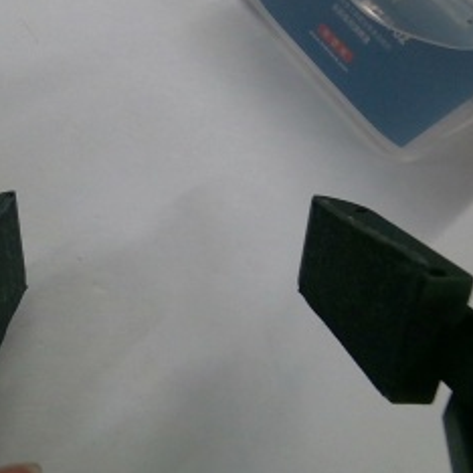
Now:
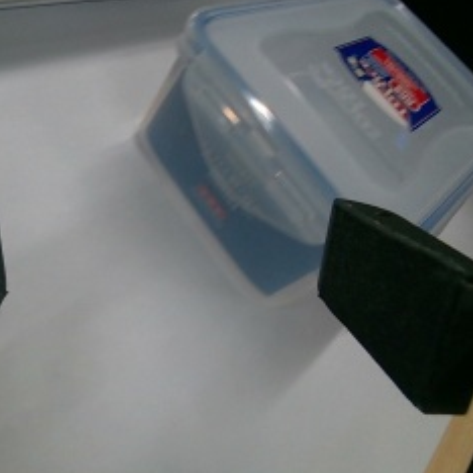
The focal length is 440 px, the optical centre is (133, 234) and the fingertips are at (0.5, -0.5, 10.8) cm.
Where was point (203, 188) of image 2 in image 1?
[324, 28]
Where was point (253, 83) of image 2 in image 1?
out of view
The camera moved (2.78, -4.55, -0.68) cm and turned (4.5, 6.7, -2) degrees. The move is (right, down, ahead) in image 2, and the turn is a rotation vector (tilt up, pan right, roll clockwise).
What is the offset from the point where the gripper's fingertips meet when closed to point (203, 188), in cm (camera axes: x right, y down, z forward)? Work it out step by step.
Match in image 1: (324, 28)
Lens distortion: small
With the camera's turn undone = (324, 28) rotated by (-4.5, -6.7, 2) degrees = (267, 82)
Disparity in y = 82 - 188 = -106 px
Pixels from centre = 82 - 234 = -152 px
Depth = (focal length * move down - pixels from centre * move ahead) / disparity = (440 * (-4.55) - (-152) * (-0.68)) / (-106) = (-2002 - 103.36) / (-106) = -2105.36 / (-106) = 19.9 cm
Right of the camera = (x - centre x) * depth / focal length = (203 - 133) * 19.9 / 440 = 3.2 cm
Down from the camera = (y - centre y) * depth / focal length = (188 - 234) * 19.9 / 440 = -2.1 cm
Offset = (right, down, depth) - fingertips = (3.2, -2.1, 19.9) - (0.5, -0.5, 10.8) = (2.7, -1.6, 9.1) cm
Between the fingers? no
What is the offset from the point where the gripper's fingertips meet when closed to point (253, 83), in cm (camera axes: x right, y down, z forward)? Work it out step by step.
Match in image 1: out of view, so can't triangulate
Depth by eye ~ 16.8 cm
Right of the camera = (x - centre x) * depth / focal length = (253 - 133) * 16.8 / 440 = 4.6 cm
Down from the camera = (y - centre y) * depth / focal length = (83 - 234) * 16.8 / 440 = -5.8 cm
Offset = (right, down, depth) - fingertips = (4.6, -5.8, 16.8) - (0.5, -0.5, 10.8) = (4.1, -5.3, 6.0) cm
Between the fingers? no
